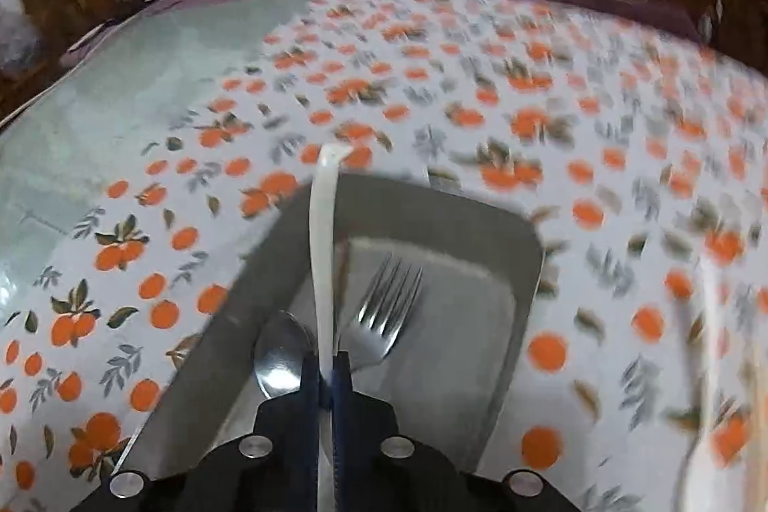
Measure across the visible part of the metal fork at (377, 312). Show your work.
Real size: about 2.5 cm
Edge pixels: (361, 303), (402, 327)
Size in the image = sqrt((402 - 361)^2 + (327 - 303)^2) = 48 px
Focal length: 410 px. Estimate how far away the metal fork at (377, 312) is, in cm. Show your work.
Depth = focal length * real size / size in the image = 410 * 2.5 / 48 = 21.4 cm
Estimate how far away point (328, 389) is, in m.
0.110
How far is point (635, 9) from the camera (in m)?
0.631
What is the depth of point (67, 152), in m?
0.436
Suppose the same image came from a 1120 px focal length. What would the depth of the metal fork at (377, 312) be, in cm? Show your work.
Depth = focal length * real size / size in the image = 1120 * 2.5 / 48 = 58.3 cm
